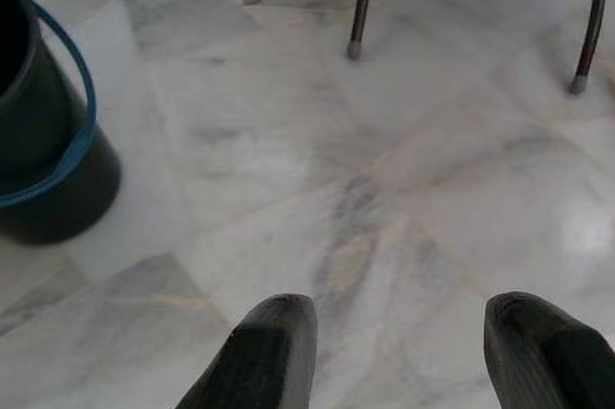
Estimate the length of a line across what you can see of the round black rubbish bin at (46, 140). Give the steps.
Actual span ≈ 34.3 cm
Endpoints: (46, 12), (46, 243)
Apparent span = 243 − 12 = 231 px
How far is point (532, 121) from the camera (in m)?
0.865
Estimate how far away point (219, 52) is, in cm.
91.4
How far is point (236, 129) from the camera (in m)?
0.862
